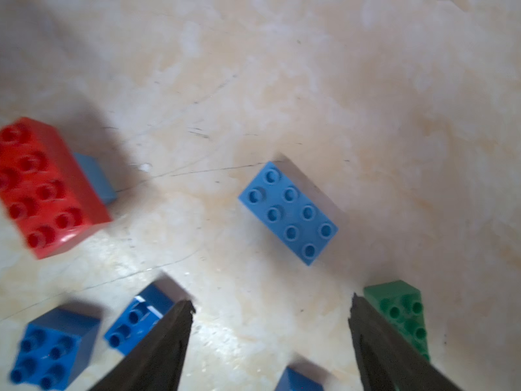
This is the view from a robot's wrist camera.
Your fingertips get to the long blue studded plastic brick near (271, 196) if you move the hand 0.1 in right, 0.9 in up and 2.5 in forward.
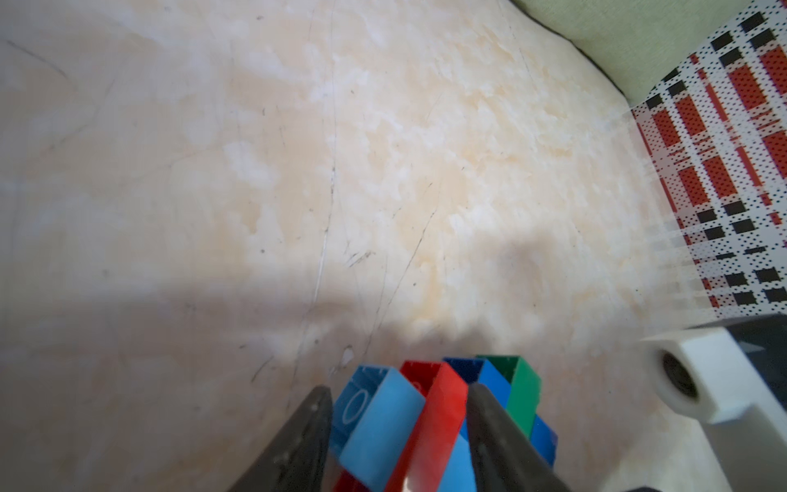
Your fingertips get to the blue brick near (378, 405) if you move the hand 0.3 in left, 0.1 in down and 0.0 in back.
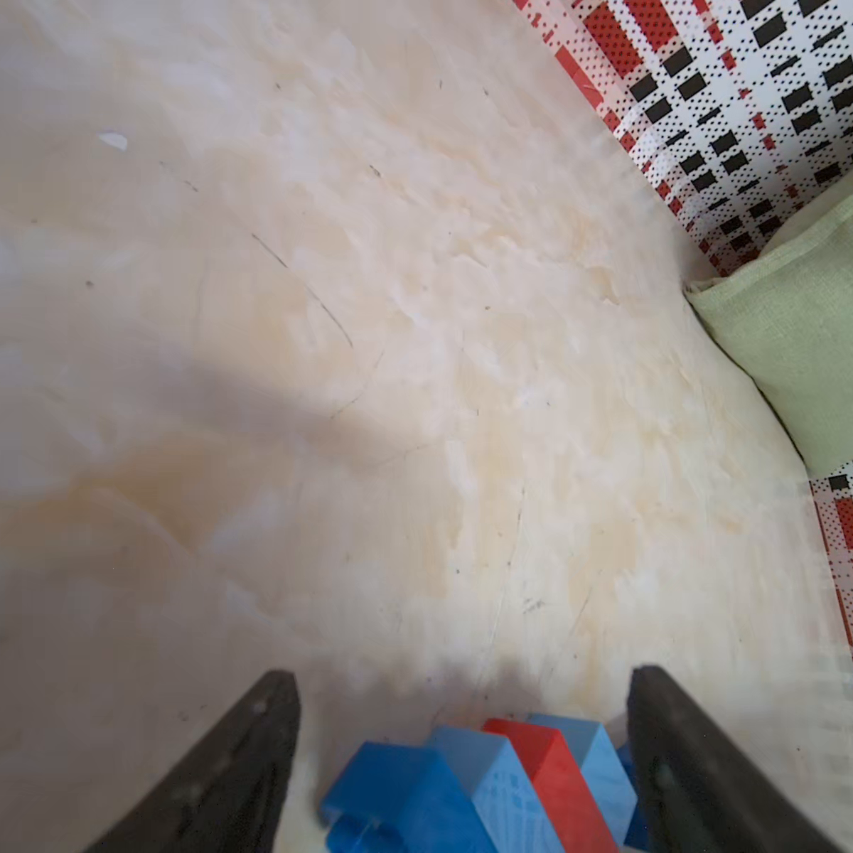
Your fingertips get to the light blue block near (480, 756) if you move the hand 0.2 in right, 2.1 in down and 0.7 in forward.
